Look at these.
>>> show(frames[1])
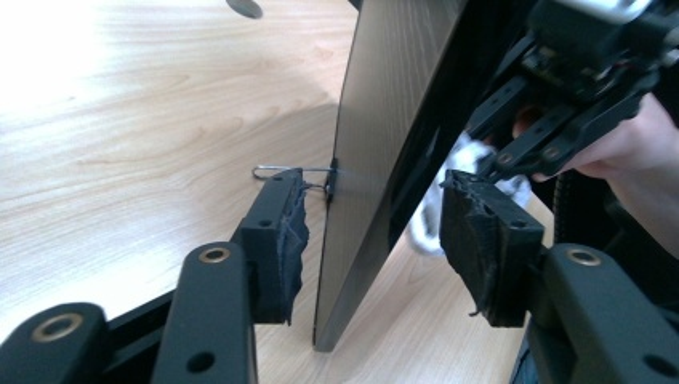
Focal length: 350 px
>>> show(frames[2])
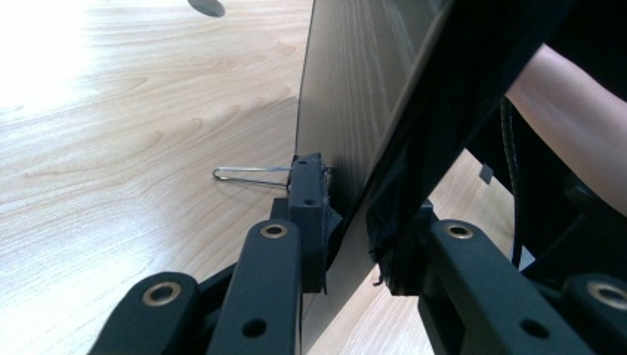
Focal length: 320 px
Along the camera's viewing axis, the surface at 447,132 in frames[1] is 7.3 cm out.
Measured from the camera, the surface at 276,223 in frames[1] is 7.8 cm away.
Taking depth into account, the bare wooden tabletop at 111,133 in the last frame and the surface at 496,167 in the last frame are 54.8 cm apart.
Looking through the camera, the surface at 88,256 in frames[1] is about 21.1 cm away.
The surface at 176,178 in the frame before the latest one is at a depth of 26.8 cm.
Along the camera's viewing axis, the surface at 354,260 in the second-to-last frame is 11.9 cm out.
